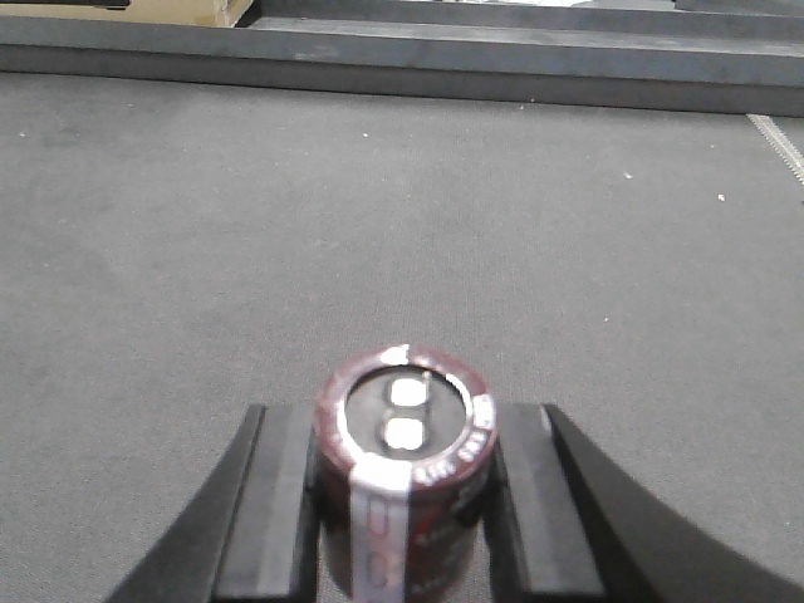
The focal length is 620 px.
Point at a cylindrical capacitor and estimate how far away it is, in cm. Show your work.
Location: (406, 421)
Edge pixels: (319, 473), (488, 473)
Size in pixels = 488 - 319 = 169 px
Real size: about 2.6 cm
Distance = focal length * real size / size in pixels = 620 * 2.6 / 169 = 9.5 cm
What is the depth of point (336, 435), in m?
0.097
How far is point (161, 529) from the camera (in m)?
0.370
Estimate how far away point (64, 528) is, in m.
0.371
